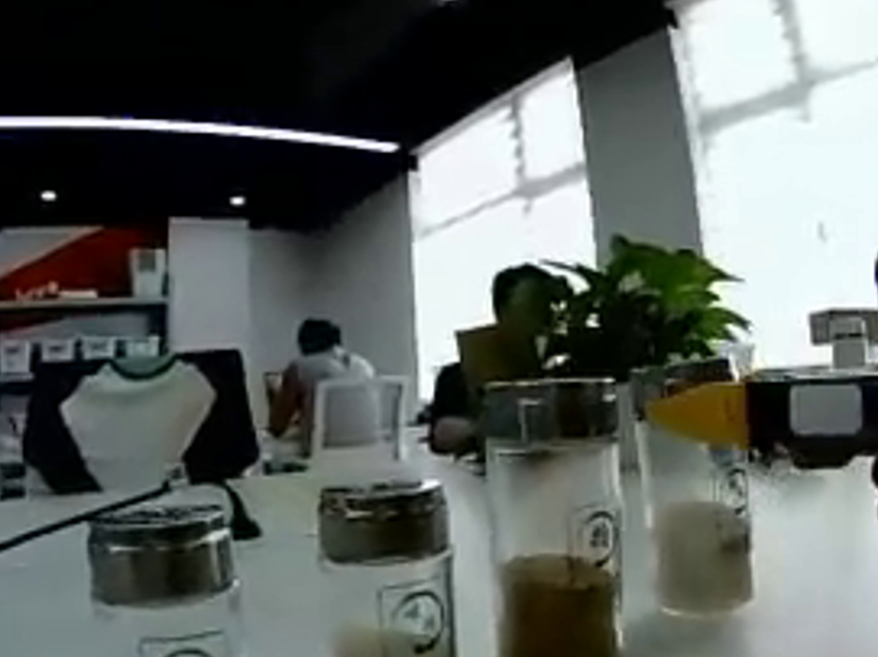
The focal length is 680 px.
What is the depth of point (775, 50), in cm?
220.9
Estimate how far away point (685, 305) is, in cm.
95.0
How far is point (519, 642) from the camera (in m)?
0.26
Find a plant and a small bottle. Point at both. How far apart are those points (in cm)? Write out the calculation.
Plant: pixel (636, 312), depth ≈ 96.6 cm
Small bottle: pixel (383, 535), depth ≈ 21.4 cm
Offset in the image plane ≈ 37.4 cm
Depth offset = 96.6 - 21.4 = 75.2 cm
Total distance = sqrt(offset in the image plane^2 + depth offset^2) = sqrt(37.4^2 + 75.2^2) = 84.0 cm
